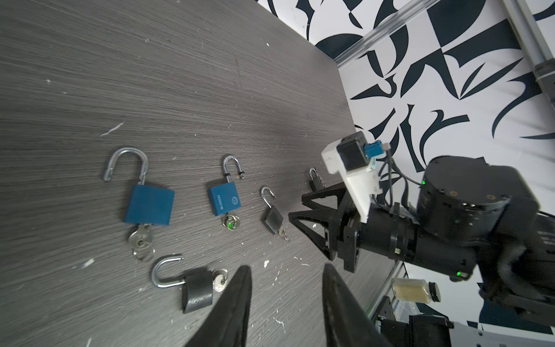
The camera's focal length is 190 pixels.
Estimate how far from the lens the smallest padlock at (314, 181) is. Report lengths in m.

Somewhere near 0.418 m.

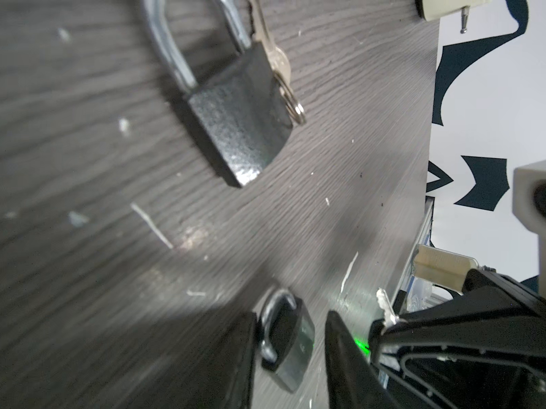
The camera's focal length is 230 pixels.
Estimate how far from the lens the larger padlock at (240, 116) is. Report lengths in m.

Somewhere near 0.064 m.

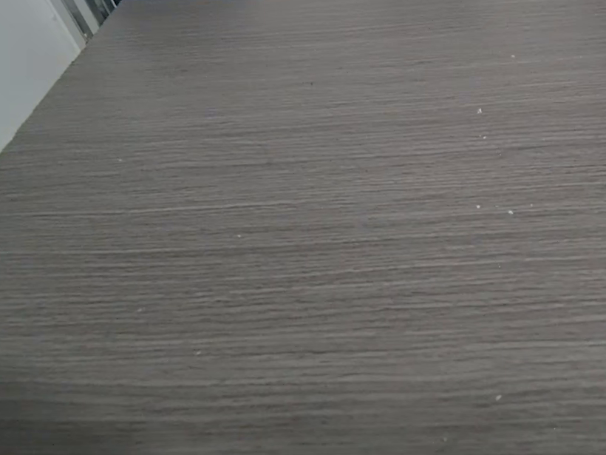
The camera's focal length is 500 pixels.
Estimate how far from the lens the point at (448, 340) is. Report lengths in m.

Somewhere near 0.181 m.

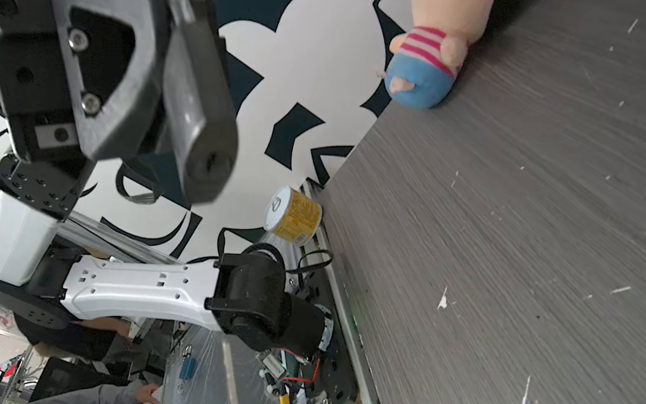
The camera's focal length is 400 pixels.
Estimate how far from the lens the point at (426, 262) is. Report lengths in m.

Somewhere near 0.424 m.

